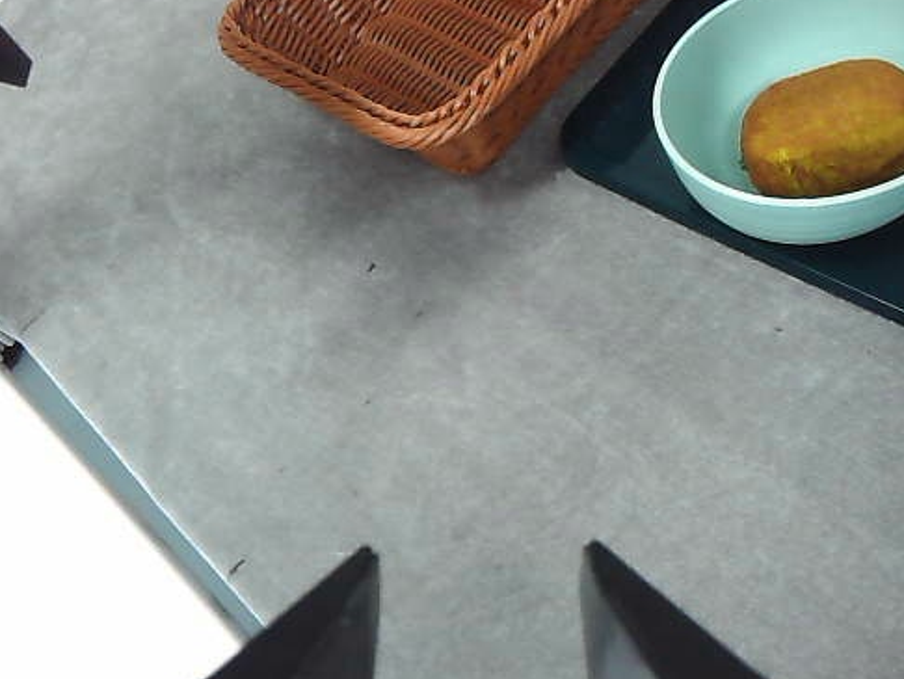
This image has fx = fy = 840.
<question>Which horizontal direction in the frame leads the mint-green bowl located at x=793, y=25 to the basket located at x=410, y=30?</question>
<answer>left</answer>
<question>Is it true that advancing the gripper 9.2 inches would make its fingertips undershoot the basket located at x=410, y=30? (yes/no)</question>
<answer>yes</answer>
